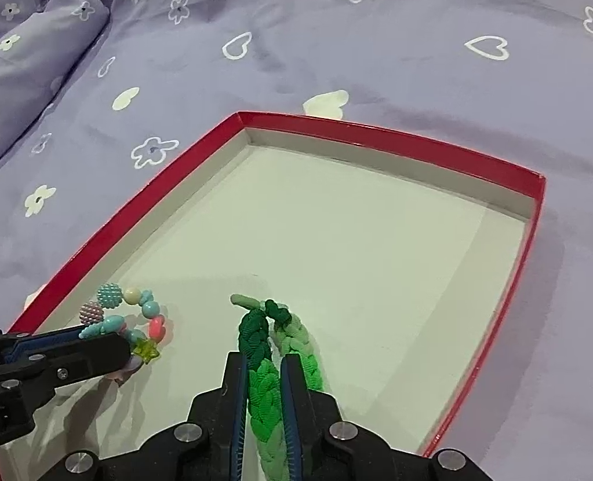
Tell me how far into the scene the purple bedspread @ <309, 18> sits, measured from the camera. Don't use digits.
thirty centimetres
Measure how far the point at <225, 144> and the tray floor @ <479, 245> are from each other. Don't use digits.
nineteen centimetres
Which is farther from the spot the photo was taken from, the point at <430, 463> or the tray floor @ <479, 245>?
the tray floor @ <479, 245>
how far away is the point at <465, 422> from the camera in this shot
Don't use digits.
eleven centimetres
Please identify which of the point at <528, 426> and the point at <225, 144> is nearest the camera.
the point at <528, 426>
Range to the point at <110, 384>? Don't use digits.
sixteen centimetres
